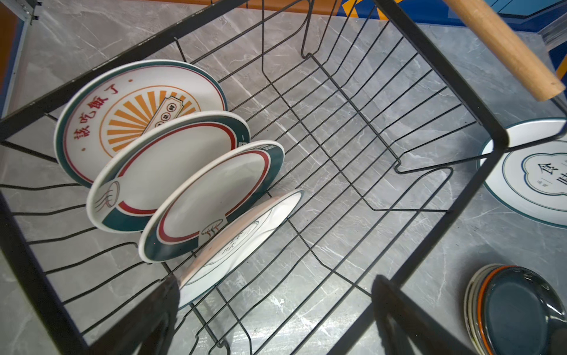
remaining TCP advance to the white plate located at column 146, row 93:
156 mm
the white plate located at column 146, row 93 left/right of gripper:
left
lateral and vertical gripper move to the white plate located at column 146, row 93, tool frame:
left by 130 mm / up by 66 mm
